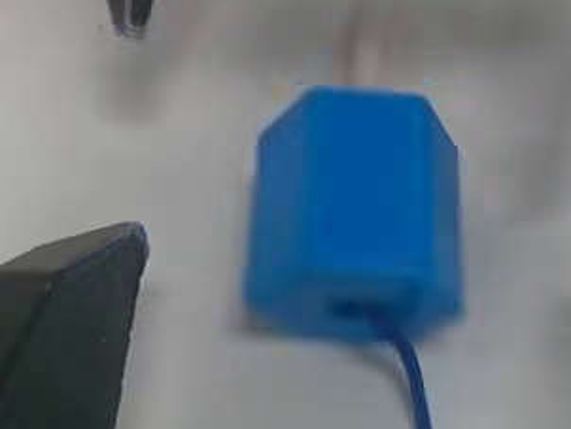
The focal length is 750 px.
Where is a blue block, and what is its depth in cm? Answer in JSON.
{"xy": [356, 193], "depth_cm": 10.4}
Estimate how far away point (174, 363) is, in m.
0.113
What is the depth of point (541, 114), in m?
0.145
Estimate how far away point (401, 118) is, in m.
0.111
